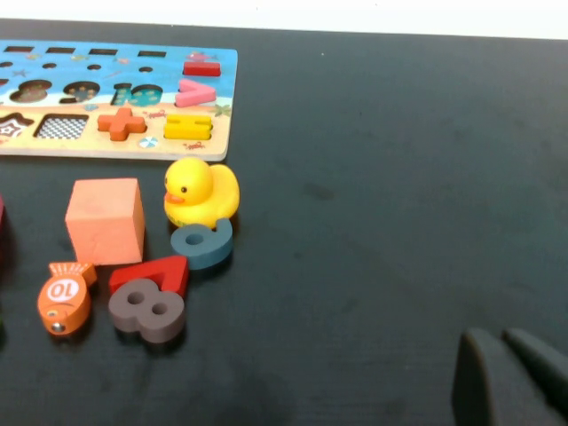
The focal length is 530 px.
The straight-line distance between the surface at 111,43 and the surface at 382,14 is 258 millimetres.
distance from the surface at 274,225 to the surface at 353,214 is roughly 50 millimetres
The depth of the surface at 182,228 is 299 millimetres.
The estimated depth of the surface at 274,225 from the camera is 319 millimetres.
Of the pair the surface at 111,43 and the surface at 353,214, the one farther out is the surface at 111,43.
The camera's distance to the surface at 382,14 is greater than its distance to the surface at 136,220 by 241 millimetres.
